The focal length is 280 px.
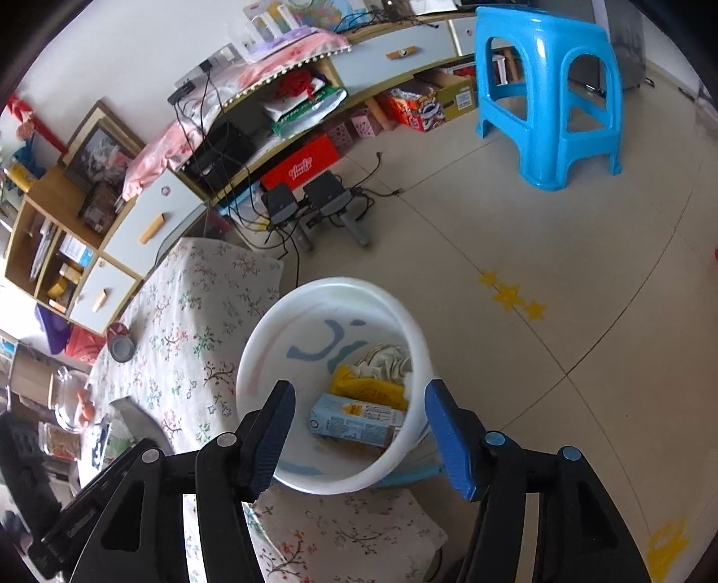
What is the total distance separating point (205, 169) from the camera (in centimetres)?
64.1

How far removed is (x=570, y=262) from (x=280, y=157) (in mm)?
891

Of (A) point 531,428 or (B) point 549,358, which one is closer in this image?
(A) point 531,428

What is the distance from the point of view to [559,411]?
0.36 meters

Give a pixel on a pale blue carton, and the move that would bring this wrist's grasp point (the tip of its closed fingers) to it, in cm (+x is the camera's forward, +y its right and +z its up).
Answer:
[355, 422], offset (16.1, -0.7, -8.1)

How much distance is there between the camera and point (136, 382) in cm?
32.1

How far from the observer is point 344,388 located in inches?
13.43

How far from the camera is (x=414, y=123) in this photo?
0.77 m

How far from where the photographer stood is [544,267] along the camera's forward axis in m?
0.47

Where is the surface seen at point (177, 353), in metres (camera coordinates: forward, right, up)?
(0.290, -0.229, -0.047)

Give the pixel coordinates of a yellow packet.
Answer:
[368,388]

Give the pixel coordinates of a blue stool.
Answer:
(548,90)

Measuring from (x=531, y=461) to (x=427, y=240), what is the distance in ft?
1.94

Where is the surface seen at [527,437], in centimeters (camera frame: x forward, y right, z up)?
(37.3, 28.1, -20.7)

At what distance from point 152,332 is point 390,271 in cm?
48.9

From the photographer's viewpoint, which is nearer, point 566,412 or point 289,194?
point 566,412

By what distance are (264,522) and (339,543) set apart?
8.4cm

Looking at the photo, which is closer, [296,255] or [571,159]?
[571,159]

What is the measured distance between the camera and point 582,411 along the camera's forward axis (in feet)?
1.13

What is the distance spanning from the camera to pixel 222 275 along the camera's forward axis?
1.354 ft
